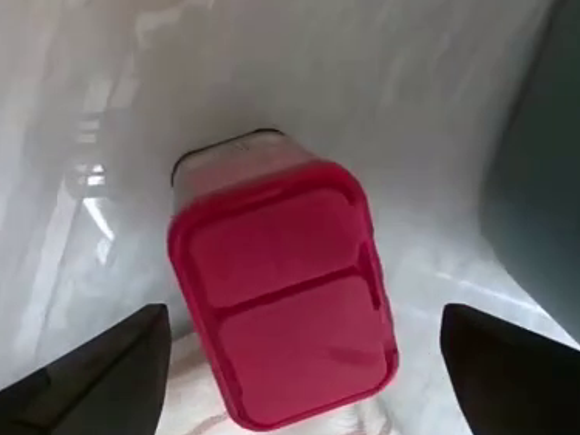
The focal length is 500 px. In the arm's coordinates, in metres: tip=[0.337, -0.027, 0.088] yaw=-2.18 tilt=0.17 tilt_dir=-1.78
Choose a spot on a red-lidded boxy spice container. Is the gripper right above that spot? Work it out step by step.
Red-lidded boxy spice container: pixel (283, 293)
Going straight down, the gripper lands at: (305, 311)
Error right in the picture ≈ -0.006 m
Error up in the picture ≈ 0.005 m
Picture right, in the arm's axes = (cos(yaw), sin(yaw)) = (cos(-2.18), sin(-2.18)) = (-0.572, -0.820)
Picture up, in the arm's axes = (-sin(yaw), cos(yaw)) = (0.820, -0.572)
Move = error right × picture right + error up × picture up = -0.006 × (-0.572, -0.820) + 0.005 × (0.820, -0.572) = (0.008, 0.002) m
Goal = tip + move = (0.337, -0.027) + (0.008, 0.002) = (0.345, -0.025) m
Distance to move = √(0.008² + 0.002²) = 0.008 m
Lined up (within 0.02 m)? 0.008 < 0.02, so yes
